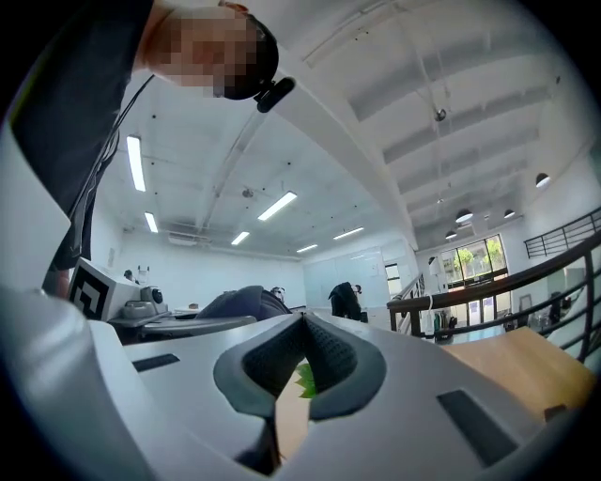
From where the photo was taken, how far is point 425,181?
301.1cm

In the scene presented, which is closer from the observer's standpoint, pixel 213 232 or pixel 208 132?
pixel 208 132

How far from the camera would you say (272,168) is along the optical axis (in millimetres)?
2764

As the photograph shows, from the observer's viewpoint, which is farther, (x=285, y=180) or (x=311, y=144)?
(x=285, y=180)

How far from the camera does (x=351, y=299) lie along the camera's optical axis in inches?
85.00

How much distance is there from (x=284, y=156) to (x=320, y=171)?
3.074 feet

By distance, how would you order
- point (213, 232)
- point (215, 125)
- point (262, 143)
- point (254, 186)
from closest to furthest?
point (215, 125)
point (262, 143)
point (254, 186)
point (213, 232)

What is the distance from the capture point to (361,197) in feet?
13.386

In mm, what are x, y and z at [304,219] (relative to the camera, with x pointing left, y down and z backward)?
(-69, -851, -4995)

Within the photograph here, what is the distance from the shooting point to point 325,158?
2686 millimetres

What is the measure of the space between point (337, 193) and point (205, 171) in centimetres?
329.1

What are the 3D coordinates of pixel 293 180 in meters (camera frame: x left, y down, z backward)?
(0.223, -1.487, -3.205)

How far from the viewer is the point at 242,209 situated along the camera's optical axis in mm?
3964

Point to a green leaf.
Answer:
(305, 374)

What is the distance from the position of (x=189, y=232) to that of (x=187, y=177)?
229.2 centimetres

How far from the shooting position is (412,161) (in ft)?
8.589

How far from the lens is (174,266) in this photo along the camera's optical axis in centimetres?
364.1

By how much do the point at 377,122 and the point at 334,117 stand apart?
2.101 metres
